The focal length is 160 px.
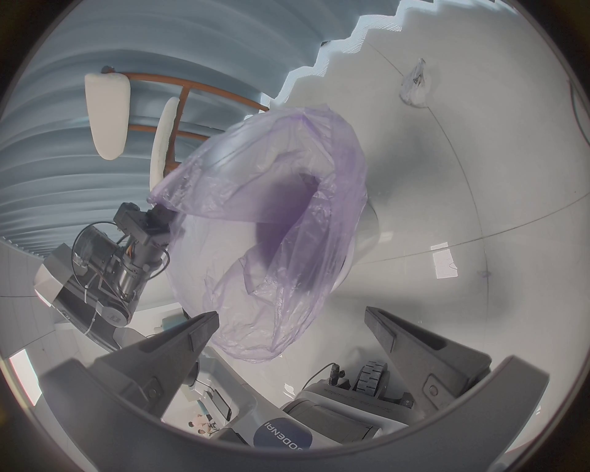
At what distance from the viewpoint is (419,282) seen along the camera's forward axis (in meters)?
0.320

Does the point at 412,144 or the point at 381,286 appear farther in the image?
the point at 381,286

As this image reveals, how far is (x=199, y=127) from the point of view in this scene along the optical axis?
65.8 centimetres

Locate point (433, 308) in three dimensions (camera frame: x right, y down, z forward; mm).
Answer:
(344, 178, 293)

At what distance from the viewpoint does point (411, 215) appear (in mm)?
331

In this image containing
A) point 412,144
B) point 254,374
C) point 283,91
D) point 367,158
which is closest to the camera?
point 412,144

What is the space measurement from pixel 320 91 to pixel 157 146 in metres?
0.558

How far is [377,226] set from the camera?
392 mm

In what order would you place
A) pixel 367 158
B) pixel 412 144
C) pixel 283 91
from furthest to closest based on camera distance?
pixel 283 91 > pixel 367 158 > pixel 412 144

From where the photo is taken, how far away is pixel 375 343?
0.402m

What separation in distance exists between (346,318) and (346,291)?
92 millimetres

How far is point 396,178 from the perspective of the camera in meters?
0.344

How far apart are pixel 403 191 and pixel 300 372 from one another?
2.878 feet

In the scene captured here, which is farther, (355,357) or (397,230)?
(355,357)

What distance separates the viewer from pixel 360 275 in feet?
1.429

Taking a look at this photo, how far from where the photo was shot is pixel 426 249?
309 millimetres

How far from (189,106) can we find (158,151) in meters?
0.483

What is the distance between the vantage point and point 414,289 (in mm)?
329

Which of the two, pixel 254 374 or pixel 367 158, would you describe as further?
pixel 254 374

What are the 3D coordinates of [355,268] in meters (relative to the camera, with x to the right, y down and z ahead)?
(0.182, 0.093, 0.445)

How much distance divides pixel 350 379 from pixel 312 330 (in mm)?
248

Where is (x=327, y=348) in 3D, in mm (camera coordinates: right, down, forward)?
(126, 421, 524)

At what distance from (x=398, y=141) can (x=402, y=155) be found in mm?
41
